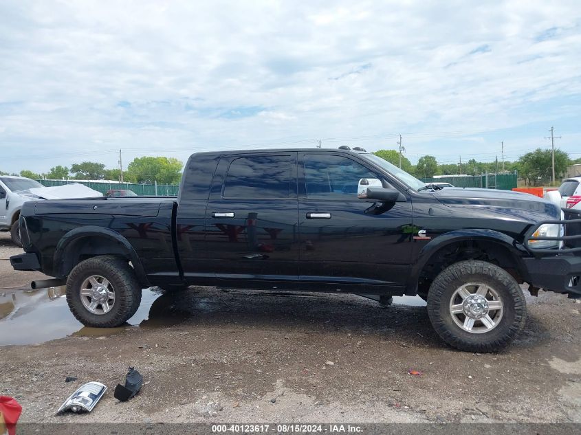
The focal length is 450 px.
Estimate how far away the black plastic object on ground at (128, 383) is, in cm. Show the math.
Opposite edges: (139, 372), (119, 401)
Physical span ≈ 26.8 cm
Apparent span = √((139 − 119)² + (401 − 372)²) = 35 px
Distance from the camera = focal length × physical span ÷ apparent span = 450 × 26.8 ÷ 35 = 344.6 cm
